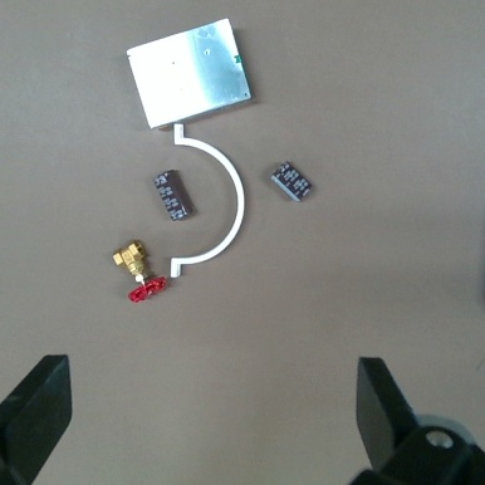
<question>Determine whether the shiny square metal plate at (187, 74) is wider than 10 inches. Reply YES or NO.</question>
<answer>NO.</answer>
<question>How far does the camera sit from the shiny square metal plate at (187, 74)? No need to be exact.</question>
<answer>About 23 inches.</answer>
